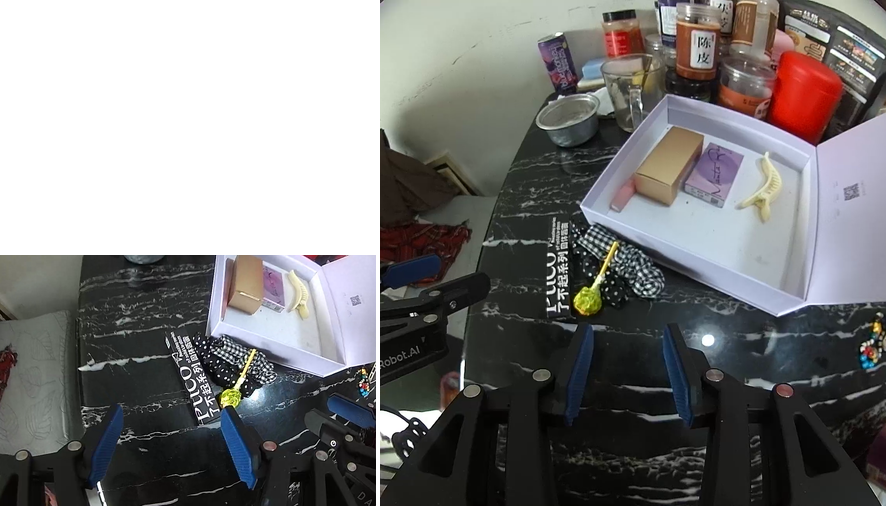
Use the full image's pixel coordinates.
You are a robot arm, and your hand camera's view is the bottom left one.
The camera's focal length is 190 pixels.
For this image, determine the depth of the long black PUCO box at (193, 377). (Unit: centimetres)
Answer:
Approximately 21.4cm.
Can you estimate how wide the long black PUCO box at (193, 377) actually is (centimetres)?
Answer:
Approximately 2.6cm.
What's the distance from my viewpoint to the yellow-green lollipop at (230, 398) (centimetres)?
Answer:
Approximately 20.5cm.
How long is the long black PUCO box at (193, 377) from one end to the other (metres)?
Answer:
Approximately 0.113m.
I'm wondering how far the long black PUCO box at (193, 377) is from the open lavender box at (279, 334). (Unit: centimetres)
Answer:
Approximately 16.6cm.
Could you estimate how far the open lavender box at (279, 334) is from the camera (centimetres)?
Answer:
Approximately 26.3cm.
